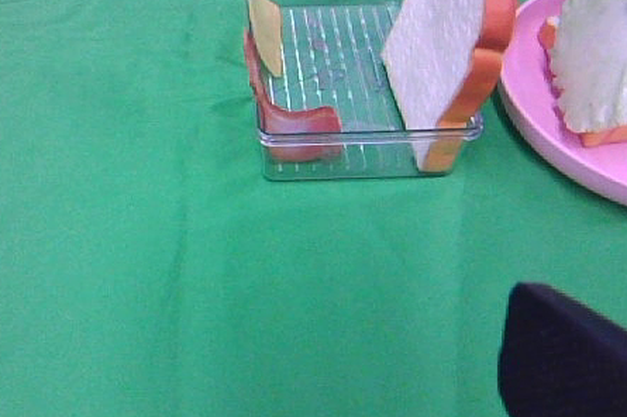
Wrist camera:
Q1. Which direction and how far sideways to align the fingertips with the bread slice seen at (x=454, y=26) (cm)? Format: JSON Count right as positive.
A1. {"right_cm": 13.5}

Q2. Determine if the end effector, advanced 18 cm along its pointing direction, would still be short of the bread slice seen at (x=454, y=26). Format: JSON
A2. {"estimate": true}

